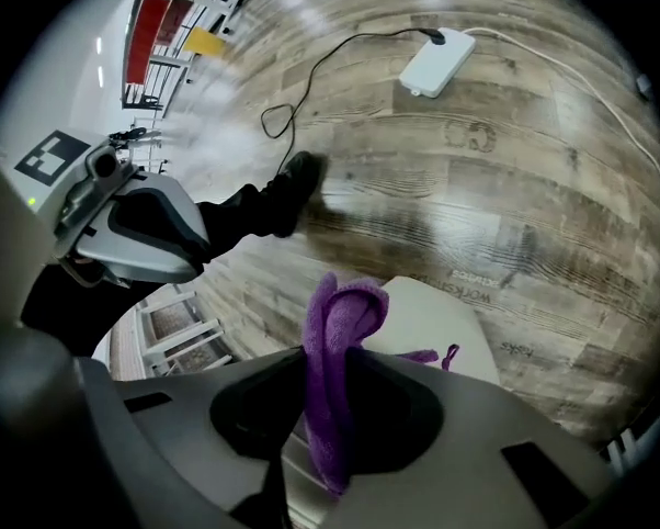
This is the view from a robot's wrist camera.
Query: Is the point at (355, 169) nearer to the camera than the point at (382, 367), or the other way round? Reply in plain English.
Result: The point at (382, 367) is in front.
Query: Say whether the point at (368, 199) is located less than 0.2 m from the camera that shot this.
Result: No
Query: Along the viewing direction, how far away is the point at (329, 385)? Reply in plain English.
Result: Roughly 0.085 m from the viewpoint.
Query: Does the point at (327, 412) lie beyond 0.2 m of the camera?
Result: No
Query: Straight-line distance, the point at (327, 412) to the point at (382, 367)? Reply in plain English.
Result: Just about 0.052 m.
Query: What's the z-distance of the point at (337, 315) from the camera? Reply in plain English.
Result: The camera is 0.102 m from the point at (337, 315).
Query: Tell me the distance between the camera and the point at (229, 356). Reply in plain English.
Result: About 1.419 m from the camera.
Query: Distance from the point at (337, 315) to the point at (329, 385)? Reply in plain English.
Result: My estimate is 0.043 m.
